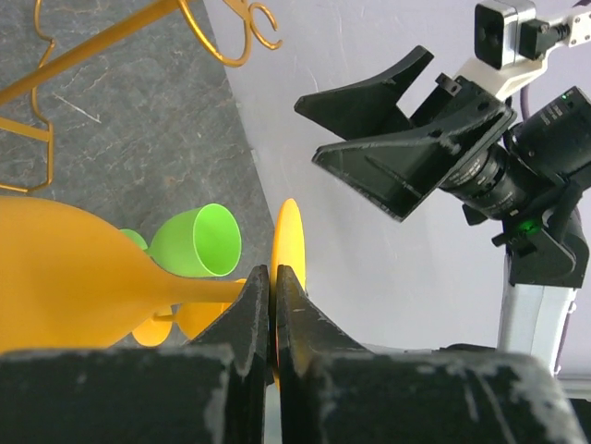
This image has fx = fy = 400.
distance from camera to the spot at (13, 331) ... 14 centimetres
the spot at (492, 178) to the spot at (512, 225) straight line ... 6 centimetres
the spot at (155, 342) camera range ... 55 centimetres
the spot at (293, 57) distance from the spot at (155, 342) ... 59 centimetres
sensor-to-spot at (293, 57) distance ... 80 centimetres
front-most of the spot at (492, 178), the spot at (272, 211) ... the spot at (492, 178)
